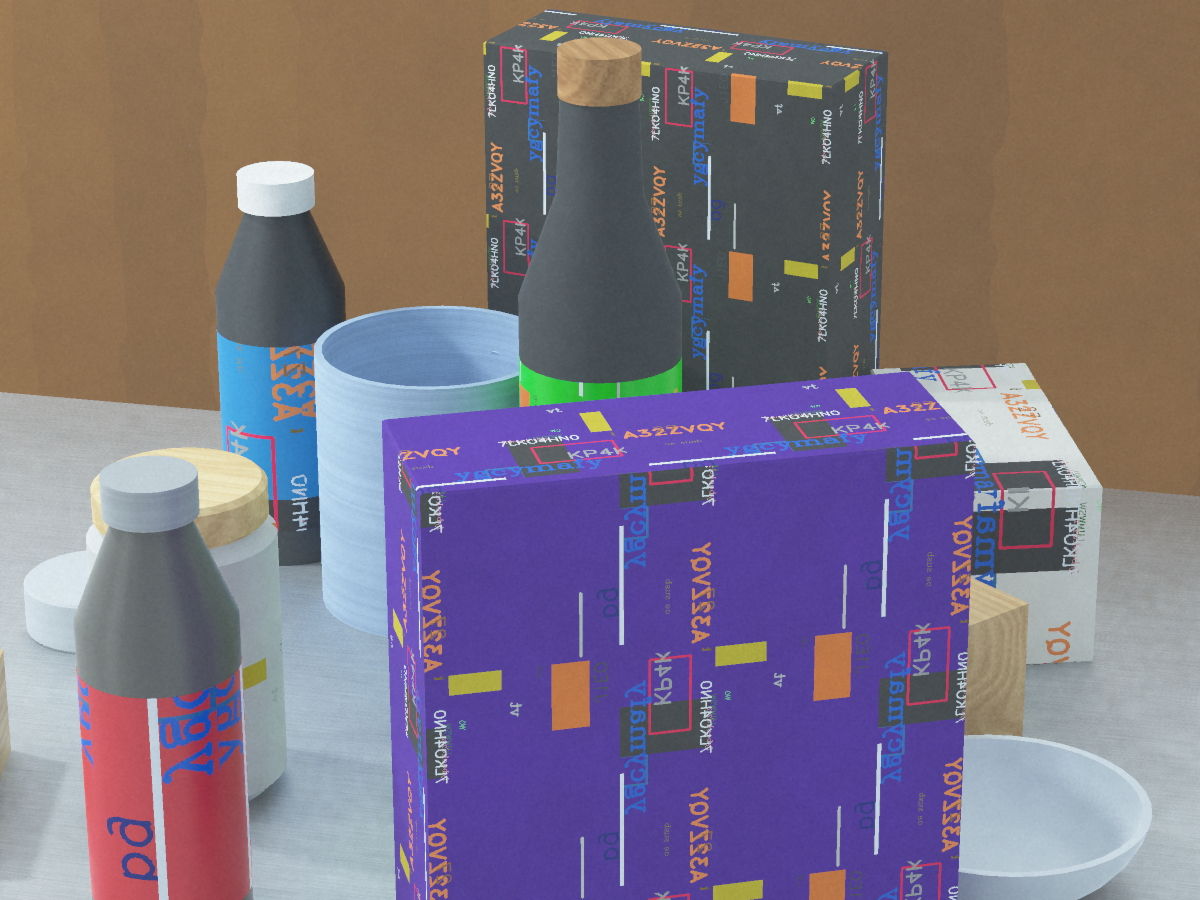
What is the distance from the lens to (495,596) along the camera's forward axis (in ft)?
3.13

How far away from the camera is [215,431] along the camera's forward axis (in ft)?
4.92

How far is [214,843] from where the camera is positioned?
3.514ft

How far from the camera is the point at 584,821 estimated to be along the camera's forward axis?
3.239 feet

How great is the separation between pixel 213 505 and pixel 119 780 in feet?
0.38

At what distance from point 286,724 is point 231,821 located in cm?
16.3

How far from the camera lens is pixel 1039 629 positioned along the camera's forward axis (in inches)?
50.17

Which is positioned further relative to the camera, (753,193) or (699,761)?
(753,193)

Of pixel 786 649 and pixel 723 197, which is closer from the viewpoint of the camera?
pixel 786 649

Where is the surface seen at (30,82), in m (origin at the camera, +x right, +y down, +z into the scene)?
(-0.292, -0.189, 1.757)

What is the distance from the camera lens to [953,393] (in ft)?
4.40

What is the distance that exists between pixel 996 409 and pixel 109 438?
15.92 inches

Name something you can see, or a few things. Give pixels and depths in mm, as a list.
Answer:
- bowl (1044,820): 1152 mm

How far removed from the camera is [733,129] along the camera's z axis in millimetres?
1311

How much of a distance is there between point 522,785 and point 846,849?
10.3cm

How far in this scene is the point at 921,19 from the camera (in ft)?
5.36

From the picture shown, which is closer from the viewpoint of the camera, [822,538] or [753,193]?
[822,538]

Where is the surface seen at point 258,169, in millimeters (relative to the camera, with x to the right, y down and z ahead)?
(-133, -109, 1335)
